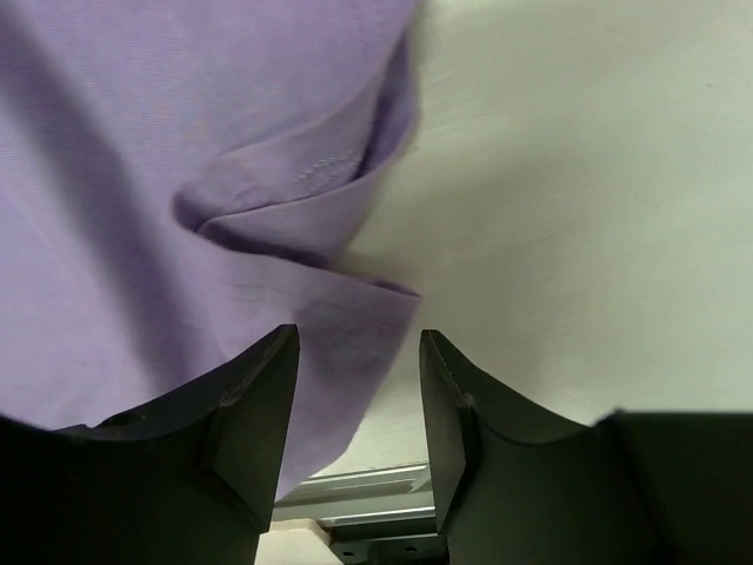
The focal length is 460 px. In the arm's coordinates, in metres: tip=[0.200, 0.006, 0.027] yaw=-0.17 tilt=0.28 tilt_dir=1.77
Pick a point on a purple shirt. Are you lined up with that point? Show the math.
Purple shirt: at (197, 147)
Spot straight below the gripper: (363, 309)
Gap right in the image ≈ -0.049 m
Gap up in the image ≈ 0.055 m
Image right, in the arm's axes = (cos(yaw), sin(yaw)) = (cos(-0.17), sin(-0.17)) = (0.986, -0.169)
Image up, in the arm's axes = (-sin(yaw), cos(yaw)) = (0.169, 0.986)
Move = gap right × image right + gap up × image up = -0.049 × (0.986, -0.169) + 0.055 × (0.169, 0.986) = (-0.039, 0.063) m
Goal = tip + move = (0.200, 0.006) + (-0.039, 0.063) = (0.161, 0.069) m
Length of the move = √((-0.039)² + 0.063²) = 0.074 m
Lined up (within 0.02 m)? 0.074 ≥ 0.02, so no
